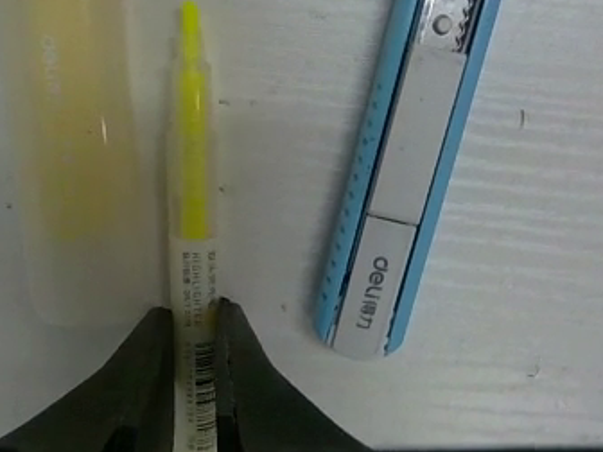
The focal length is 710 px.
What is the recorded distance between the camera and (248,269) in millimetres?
147

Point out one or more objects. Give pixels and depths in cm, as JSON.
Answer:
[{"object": "yellow marker", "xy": [54, 63], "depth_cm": 12.4}, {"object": "thin yellow pen", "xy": [189, 135], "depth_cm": 13.9}]

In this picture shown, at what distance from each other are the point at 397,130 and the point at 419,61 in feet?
0.042

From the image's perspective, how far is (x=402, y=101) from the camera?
132 millimetres

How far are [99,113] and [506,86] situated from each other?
78 mm

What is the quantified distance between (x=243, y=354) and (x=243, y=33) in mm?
63

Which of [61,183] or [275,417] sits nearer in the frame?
[275,417]

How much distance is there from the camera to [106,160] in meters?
0.133

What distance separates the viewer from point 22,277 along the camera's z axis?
145mm

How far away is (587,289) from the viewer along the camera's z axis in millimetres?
152

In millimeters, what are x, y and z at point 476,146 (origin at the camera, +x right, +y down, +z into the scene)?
(34, -16, 144)

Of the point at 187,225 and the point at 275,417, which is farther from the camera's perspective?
the point at 187,225

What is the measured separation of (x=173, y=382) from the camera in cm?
13.7

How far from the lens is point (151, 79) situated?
137 mm

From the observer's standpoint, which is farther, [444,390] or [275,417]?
[444,390]

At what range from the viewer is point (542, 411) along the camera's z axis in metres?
0.158

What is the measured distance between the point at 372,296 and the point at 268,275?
0.073 feet

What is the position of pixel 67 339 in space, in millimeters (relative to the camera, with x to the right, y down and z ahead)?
(-51, 25, 149)
